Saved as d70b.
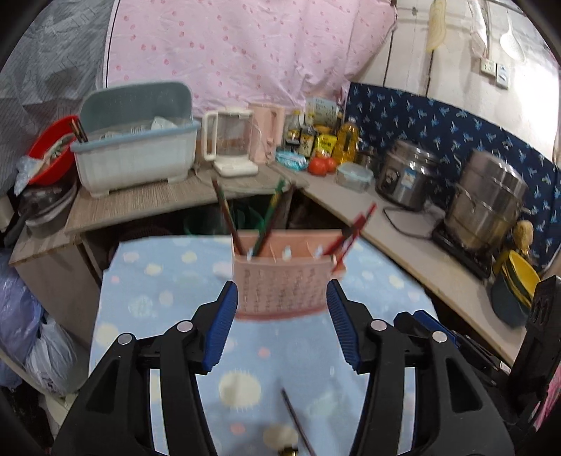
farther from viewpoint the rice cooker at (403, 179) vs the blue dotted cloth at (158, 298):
rice cooker
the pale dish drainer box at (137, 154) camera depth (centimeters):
46.7
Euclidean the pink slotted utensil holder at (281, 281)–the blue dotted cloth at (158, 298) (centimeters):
23.7
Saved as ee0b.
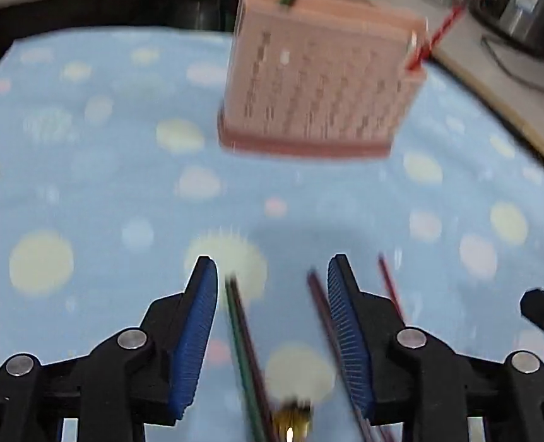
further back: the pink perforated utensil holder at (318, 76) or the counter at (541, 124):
counter
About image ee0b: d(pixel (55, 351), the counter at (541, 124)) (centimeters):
67.8
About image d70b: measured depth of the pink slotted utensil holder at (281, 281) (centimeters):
30.7
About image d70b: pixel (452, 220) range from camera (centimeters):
56.8
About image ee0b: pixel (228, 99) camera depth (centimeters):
32.9
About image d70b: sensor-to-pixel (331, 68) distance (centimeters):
93.3
